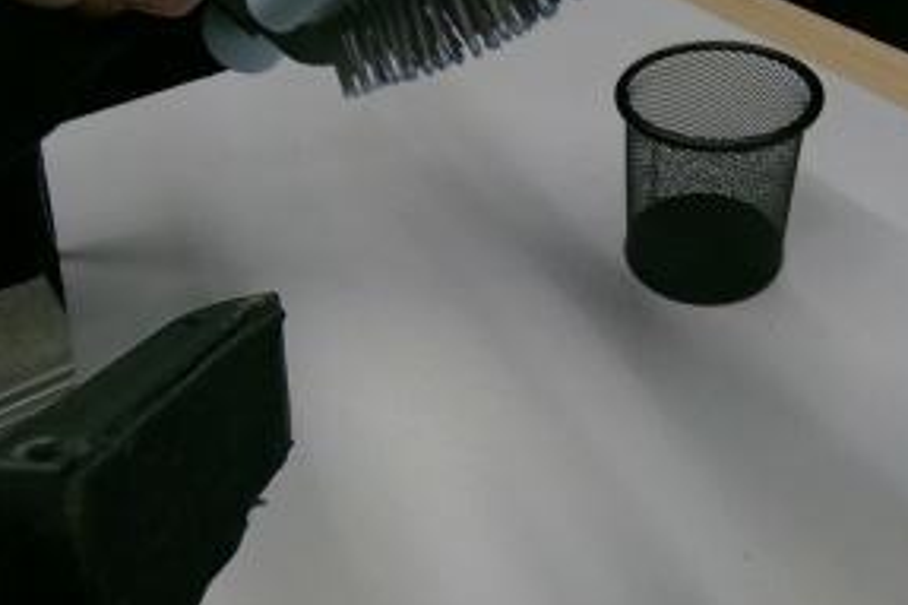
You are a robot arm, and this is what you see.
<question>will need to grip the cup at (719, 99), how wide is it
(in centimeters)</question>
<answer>~7.4 centimeters</answer>
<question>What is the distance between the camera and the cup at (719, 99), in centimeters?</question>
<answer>~35.3 centimeters</answer>
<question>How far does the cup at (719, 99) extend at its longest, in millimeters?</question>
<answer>~127 millimeters</answer>
